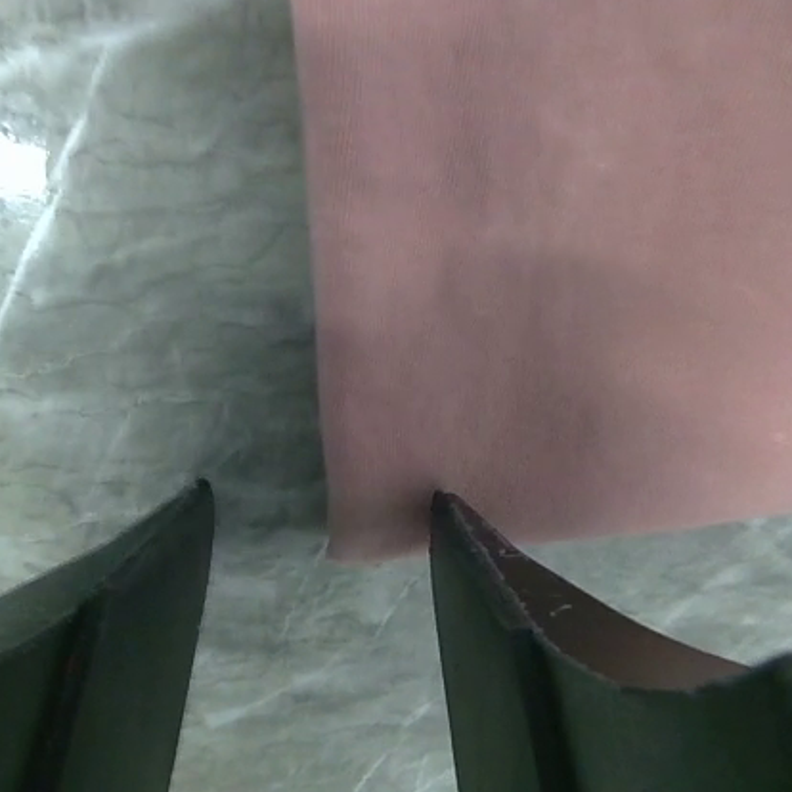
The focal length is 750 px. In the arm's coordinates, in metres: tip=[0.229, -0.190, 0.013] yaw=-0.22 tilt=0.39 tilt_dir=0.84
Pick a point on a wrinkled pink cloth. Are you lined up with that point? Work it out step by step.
Wrinkled pink cloth: pixel (639, 199)
Going straight down, the gripper lands at: (315, 487)
Error right in the picture ≈ 0.058 m
Error up in the picture ≈ 0.058 m
Picture right, in the arm's axes = (cos(yaw), sin(yaw)) = (cos(-0.22), sin(-0.22)) = (0.976, -0.218)
Picture up, in the arm's axes = (-sin(yaw), cos(yaw)) = (0.218, 0.976)
Move = error right × picture right + error up × picture up = 0.058 × (0.976, -0.218) + 0.058 × (0.218, 0.976) = (0.069, 0.044) m
Goal = tip + move = (0.229, -0.190) + (0.069, 0.044) = (0.298, -0.146) m
Distance to move = √(0.069² + 0.044²) = 0.082 m
Lined up (within 0.02 m)? 0.082 ≥ 0.02, so no
